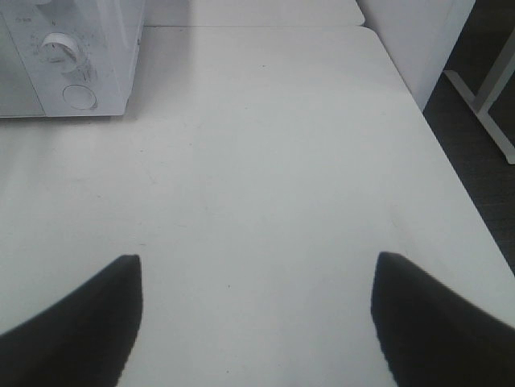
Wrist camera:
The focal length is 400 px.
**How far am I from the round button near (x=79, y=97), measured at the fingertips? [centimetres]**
Distance from the claw tips to the round button near (x=79, y=97) is estimated at 42.8 centimetres.

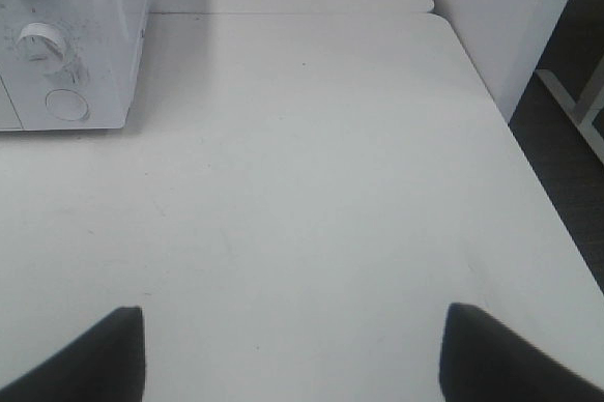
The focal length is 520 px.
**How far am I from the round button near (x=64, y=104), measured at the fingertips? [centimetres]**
Distance from the claw tips to the round button near (x=64, y=104) is estimated at 42.8 centimetres.

